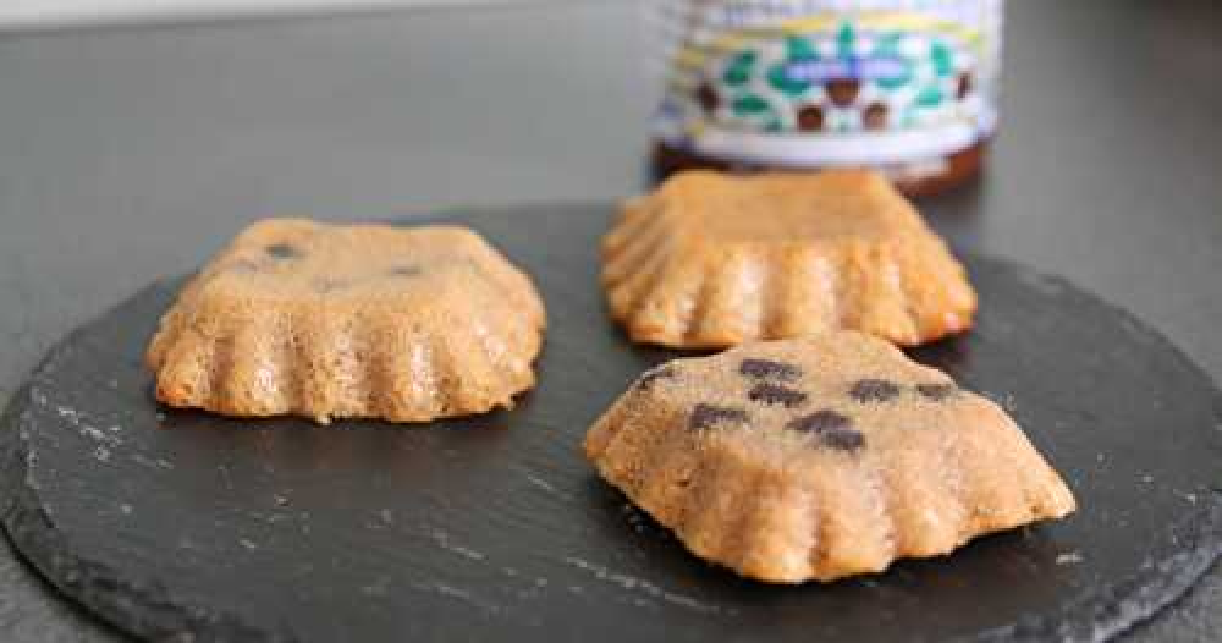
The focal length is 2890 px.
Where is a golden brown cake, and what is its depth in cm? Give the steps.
Location: (819, 460)
Edge pixels: (590, 441), (1064, 485)
Apparent size = √((1064 - 590)² + (485 - 441)²) = 476 px
Physical size ≈ 7.6 cm
Depth = focal length · physical size / apparent size = 2890 · 7.6 / 476 = 46.1 cm
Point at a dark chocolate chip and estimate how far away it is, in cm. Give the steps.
Location: (829, 429)
Edge pixels: (790, 421), (863, 441)
Apparent size = √((863 - 790)² + (441 - 421)²) = 76 px
Physical size ≈ 1.2 cm
Depth = focal length · physical size / apparent size = 2890 · 1.2 / 76 = 45.6 cm
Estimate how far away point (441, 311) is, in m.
0.516
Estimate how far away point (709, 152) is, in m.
0.648
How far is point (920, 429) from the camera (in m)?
0.464
